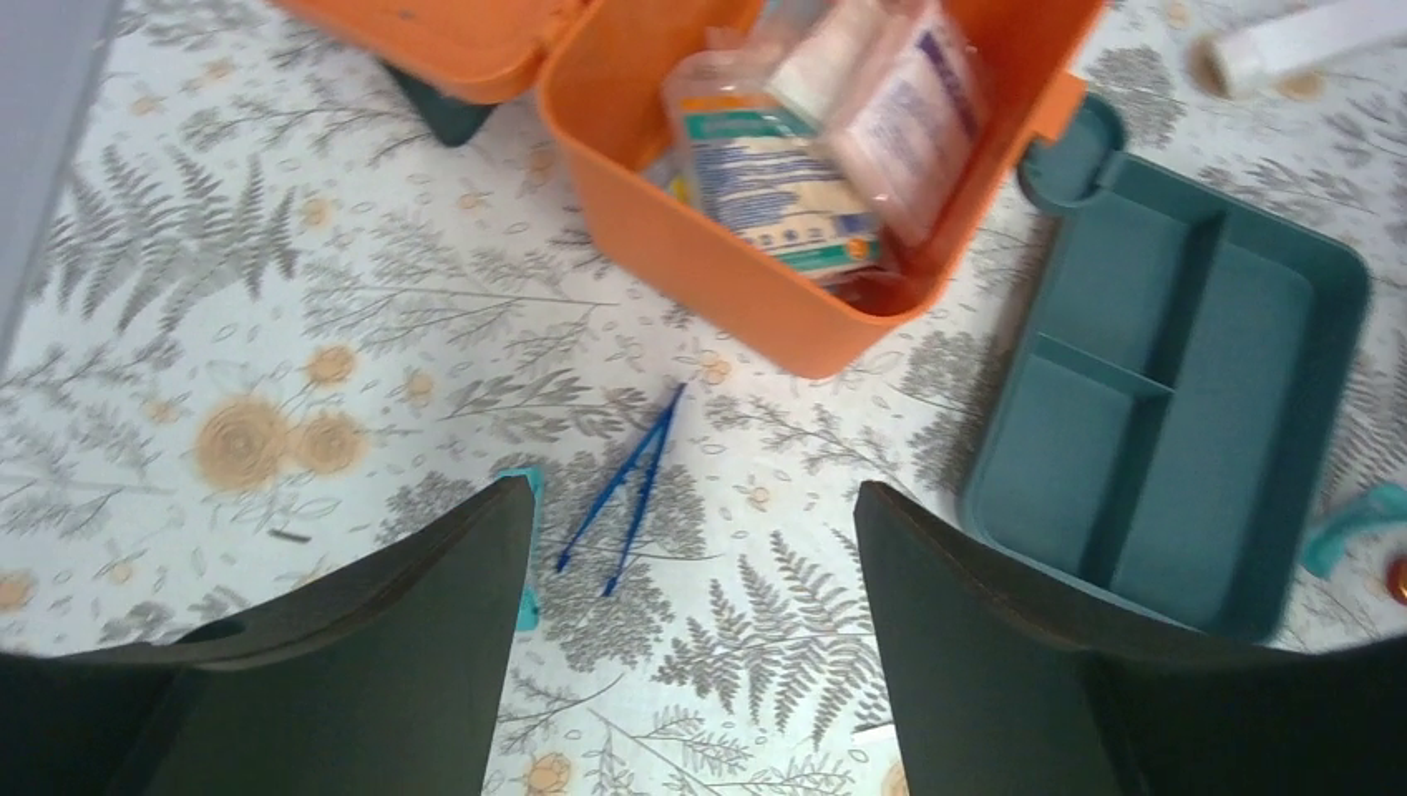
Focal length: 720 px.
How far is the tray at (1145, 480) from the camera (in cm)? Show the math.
True span ≈ 16.1 cm
Opposite edges: (1024, 329), (1335, 415)
Apparent span = √((1335 - 1024)² + (415 - 329)²) = 323 px
Distance = focal length × true span / apparent span = 720 × 16.1 / 323 = 35.9 cm
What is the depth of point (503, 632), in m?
0.13
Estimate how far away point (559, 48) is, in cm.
23.7
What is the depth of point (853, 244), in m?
0.32
